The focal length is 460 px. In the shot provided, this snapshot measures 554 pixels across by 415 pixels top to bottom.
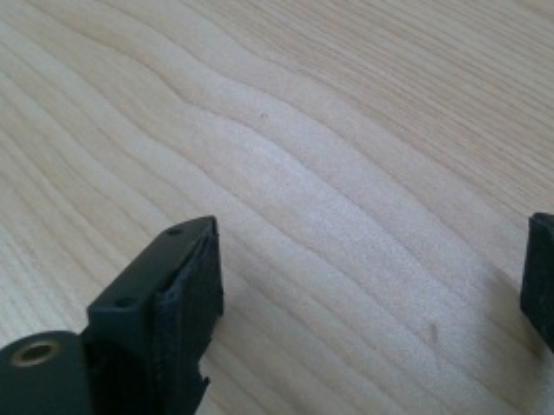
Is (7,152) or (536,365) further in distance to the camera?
(7,152)

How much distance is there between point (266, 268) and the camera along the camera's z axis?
4.35 inches

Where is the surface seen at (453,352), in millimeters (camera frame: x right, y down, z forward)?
(39, 32, 95)

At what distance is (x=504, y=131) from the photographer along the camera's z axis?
12.4 cm

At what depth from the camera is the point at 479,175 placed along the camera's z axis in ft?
0.384

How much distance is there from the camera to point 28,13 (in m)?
0.168

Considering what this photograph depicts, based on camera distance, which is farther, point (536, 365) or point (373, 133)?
point (373, 133)

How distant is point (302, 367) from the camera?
0.321 ft

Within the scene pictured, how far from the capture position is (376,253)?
0.109 meters

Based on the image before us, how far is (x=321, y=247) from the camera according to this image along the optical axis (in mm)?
112

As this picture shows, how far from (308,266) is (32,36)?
4.86 inches

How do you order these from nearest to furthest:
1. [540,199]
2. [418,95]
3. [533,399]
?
[533,399], [540,199], [418,95]

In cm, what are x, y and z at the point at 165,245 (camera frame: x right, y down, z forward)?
(-1.9, 0.7, 8.1)

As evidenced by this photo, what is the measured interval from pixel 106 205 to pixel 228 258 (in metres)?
0.036

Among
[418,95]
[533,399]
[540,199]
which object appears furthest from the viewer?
[418,95]

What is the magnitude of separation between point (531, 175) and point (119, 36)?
0.136 m

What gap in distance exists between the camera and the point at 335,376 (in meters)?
0.096

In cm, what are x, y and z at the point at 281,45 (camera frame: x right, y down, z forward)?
(0.2, -5.3, 15.0)

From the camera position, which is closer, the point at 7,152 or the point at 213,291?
the point at 213,291

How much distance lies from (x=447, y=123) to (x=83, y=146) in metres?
0.103

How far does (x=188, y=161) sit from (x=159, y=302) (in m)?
0.068

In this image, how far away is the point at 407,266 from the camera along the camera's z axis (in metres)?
0.107

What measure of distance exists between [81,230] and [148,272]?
5.8 centimetres
